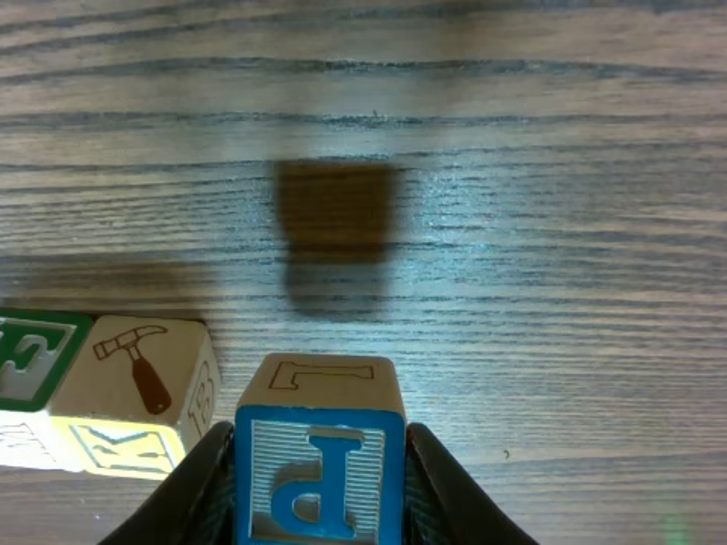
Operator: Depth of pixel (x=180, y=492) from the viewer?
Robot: Pixel (x=180, y=492) lies at roughly 2.5 in from the camera.
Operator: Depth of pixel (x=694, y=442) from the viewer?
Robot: Pixel (x=694, y=442) lies at roughly 6.3 in from the camera.
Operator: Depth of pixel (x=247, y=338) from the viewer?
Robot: Pixel (x=247, y=338) lies at roughly 5.1 in from the camera.
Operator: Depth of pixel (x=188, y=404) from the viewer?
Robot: Pixel (x=188, y=404) lies at roughly 4.5 in from the camera.
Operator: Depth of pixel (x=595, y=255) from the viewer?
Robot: Pixel (x=595, y=255) lies at roughly 4.3 in from the camera.
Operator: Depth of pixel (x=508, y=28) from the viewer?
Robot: Pixel (x=508, y=28) lies at roughly 3.0 in from the camera.
